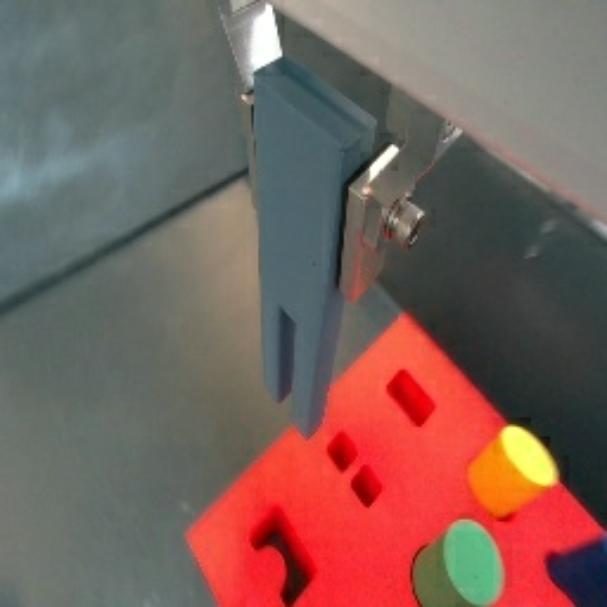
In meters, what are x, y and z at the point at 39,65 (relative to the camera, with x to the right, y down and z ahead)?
(-0.261, -0.182, 0.372)

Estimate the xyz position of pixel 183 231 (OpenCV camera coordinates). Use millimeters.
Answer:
(-132, -64, 434)

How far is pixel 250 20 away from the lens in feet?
0.395

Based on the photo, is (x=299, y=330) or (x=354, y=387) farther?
(x=354, y=387)

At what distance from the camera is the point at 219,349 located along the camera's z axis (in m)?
0.364

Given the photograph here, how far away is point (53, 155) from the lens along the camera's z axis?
379mm

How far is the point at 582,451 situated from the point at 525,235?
147 millimetres

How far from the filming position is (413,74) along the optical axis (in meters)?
0.074

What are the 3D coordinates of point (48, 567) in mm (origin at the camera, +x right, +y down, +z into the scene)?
(-180, 144, 266)

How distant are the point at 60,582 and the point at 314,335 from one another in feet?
0.818

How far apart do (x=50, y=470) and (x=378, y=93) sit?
0.388 m

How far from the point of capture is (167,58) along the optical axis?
439 mm

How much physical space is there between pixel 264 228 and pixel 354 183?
1.98 inches

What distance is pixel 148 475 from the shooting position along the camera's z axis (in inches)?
11.91

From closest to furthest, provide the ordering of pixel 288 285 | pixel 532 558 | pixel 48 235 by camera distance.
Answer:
pixel 288 285 < pixel 532 558 < pixel 48 235

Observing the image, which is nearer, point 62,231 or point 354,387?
point 354,387

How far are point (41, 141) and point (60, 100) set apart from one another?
38mm

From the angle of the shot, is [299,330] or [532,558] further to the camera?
[532,558]

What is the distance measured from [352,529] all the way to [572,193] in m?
0.228

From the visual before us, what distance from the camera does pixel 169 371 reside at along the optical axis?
34.9cm

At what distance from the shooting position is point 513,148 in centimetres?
6.7

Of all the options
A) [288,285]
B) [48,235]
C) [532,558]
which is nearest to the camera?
[288,285]

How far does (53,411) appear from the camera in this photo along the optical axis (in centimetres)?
31.9
